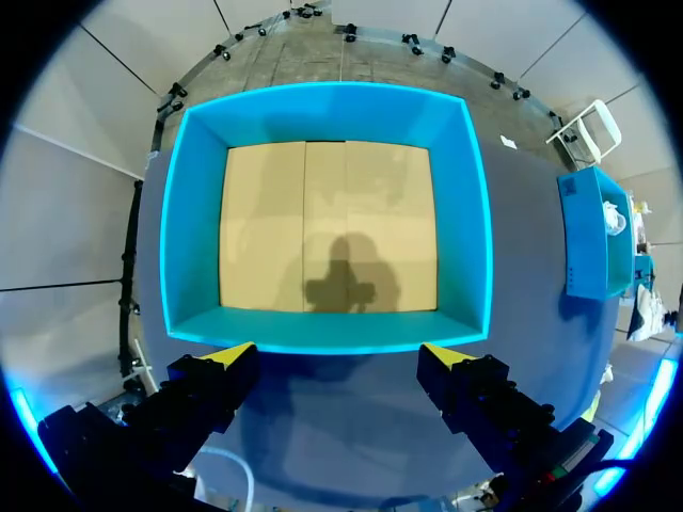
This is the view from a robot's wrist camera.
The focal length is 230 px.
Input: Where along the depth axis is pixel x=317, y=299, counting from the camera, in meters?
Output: 0.340 m.
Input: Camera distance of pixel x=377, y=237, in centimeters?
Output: 34.0 cm.
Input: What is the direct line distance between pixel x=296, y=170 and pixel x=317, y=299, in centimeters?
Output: 20.8 cm.
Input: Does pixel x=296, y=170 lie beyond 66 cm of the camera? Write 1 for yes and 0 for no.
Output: 0
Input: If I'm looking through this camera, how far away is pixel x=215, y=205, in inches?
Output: 12.6 in.
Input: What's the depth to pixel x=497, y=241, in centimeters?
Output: 34.6 cm.
